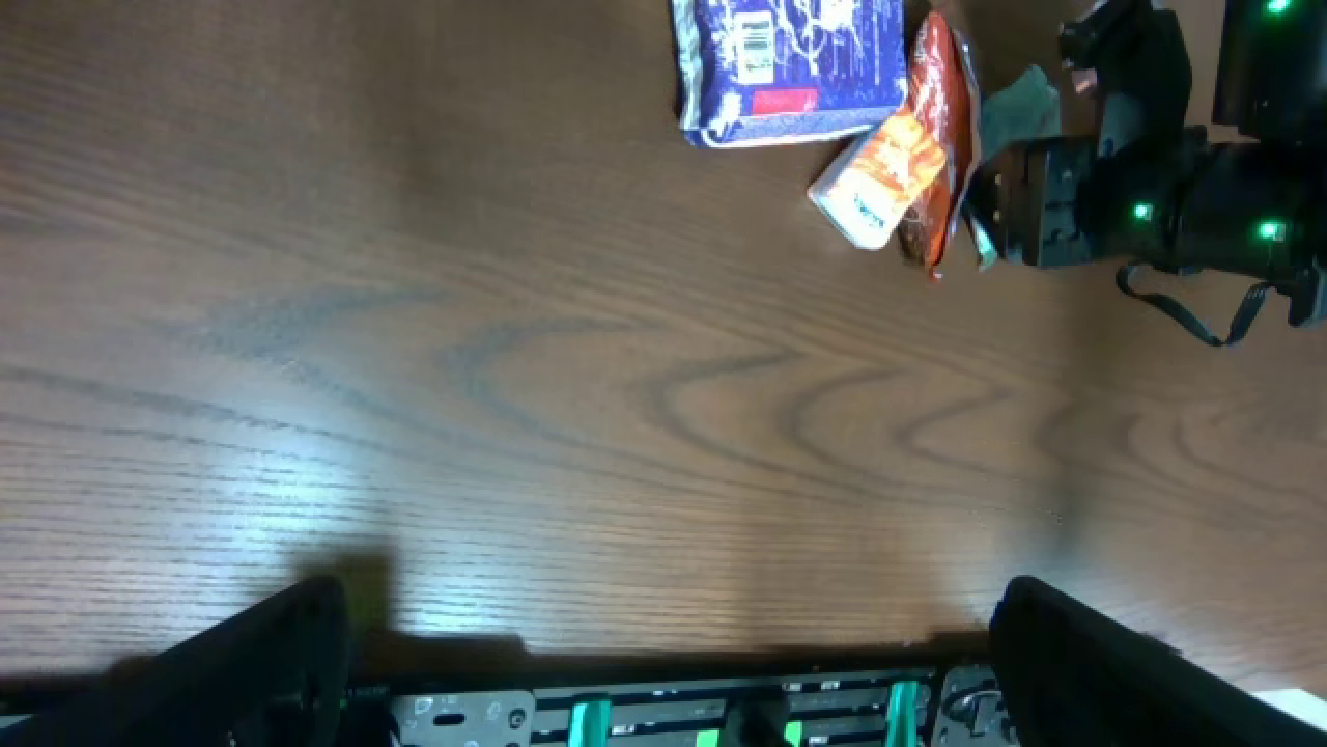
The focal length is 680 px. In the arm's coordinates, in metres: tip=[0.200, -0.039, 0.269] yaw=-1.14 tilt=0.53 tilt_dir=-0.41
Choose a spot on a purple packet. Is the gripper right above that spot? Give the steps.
Purple packet: at (795, 65)
Going straight down, the gripper lands at: (449, 382)
Error right in the picture ≈ 0.169 m
Error up in the picture ≈ 0.166 m
Picture right, in the arm's axes = (cos(yaw), sin(yaw)) = (cos(-1.14), sin(-1.14)) = (0.418, -0.909)
Picture up, in the arm's axes = (-sin(yaw), cos(yaw)) = (0.909, 0.418)
Move = error right × picture right + error up × picture up = 0.169 × (0.418, -0.909) + 0.166 × (0.909, 0.418) = (0.222, -0.084) m
Goal = tip + move = (0.200, -0.039) + (0.222, -0.084) = (0.422, -0.123) m
Distance to move = √(0.222² + (-0.084)²) = 0.237 m
Lined up (within 0.02 m)? 0.237 ≥ 0.02, so no
